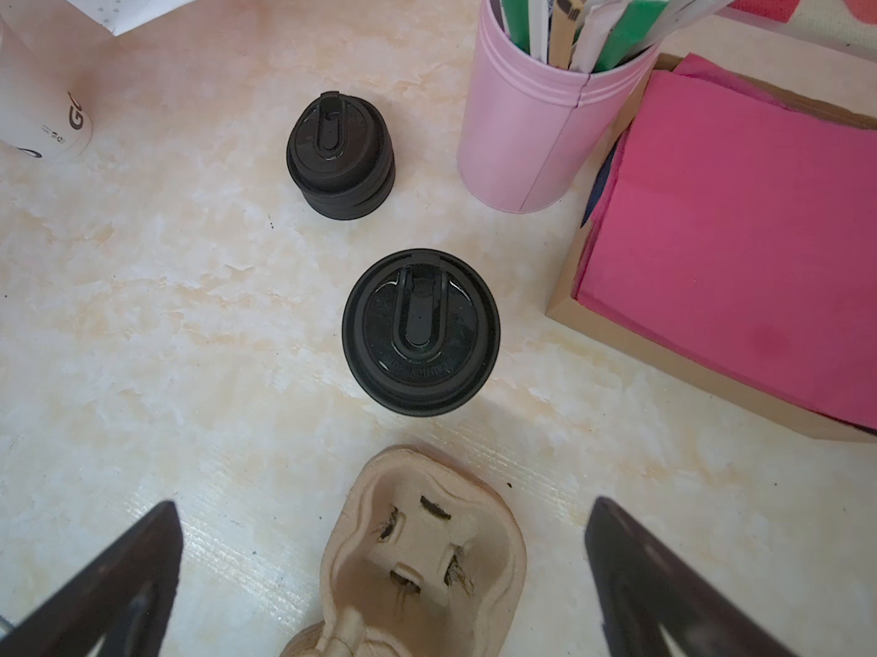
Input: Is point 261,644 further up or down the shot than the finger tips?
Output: down
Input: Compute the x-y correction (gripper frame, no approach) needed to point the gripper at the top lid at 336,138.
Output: left 3.6 cm and up 4.1 cm
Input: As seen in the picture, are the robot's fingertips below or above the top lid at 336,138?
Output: below
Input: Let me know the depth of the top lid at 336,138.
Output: 33.4 cm
